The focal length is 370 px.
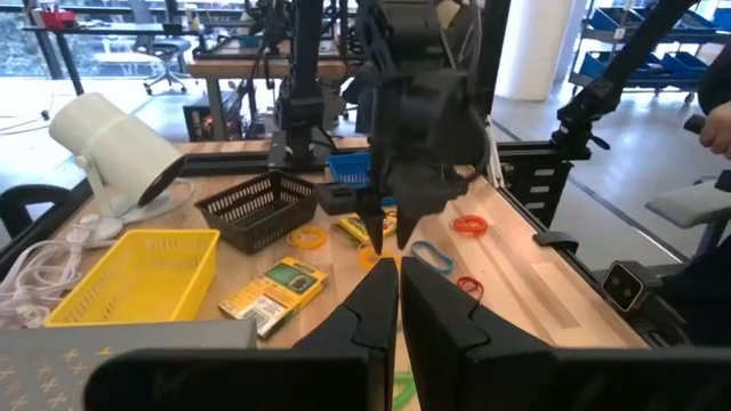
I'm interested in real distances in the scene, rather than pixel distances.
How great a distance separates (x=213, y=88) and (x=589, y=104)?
1.703m

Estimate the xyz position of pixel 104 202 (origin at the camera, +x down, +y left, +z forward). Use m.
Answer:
(-0.009, 0.386, 0.537)

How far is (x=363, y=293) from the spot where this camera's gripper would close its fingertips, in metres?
0.032

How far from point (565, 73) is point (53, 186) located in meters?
4.677

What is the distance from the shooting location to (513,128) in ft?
11.174

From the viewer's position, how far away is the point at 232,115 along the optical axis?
2.260 m

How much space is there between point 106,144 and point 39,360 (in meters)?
0.418

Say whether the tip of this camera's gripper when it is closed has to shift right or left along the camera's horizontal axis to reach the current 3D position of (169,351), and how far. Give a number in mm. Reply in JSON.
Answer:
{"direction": "left", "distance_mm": 29}

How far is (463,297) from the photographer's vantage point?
0.256 ft

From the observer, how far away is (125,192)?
1.747ft

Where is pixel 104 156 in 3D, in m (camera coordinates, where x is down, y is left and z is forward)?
(-0.072, 0.365, 0.508)

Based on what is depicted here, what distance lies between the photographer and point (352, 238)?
546mm

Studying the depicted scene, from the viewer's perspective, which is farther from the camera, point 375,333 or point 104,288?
point 104,288

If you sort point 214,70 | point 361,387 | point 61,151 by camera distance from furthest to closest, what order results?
1. point 61,151
2. point 214,70
3. point 361,387

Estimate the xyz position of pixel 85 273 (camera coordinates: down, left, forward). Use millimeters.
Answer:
(81, 354, 458)

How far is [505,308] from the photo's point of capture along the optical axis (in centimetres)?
42.9

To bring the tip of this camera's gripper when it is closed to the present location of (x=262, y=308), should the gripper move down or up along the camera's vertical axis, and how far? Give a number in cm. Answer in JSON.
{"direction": "down", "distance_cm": 9.0}

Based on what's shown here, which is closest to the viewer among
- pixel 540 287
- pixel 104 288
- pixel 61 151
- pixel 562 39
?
pixel 104 288

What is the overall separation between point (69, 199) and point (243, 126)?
7.279 ft

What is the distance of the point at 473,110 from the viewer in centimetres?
32.7

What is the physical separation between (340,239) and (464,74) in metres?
0.305

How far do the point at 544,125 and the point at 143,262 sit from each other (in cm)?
374.3

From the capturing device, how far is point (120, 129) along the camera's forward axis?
20.39 inches

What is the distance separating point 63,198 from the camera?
0.578 m

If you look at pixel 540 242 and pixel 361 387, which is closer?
pixel 361 387

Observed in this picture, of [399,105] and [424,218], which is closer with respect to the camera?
[399,105]

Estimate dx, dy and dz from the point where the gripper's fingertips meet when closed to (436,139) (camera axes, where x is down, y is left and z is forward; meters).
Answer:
(-0.079, -0.050, 0.214)
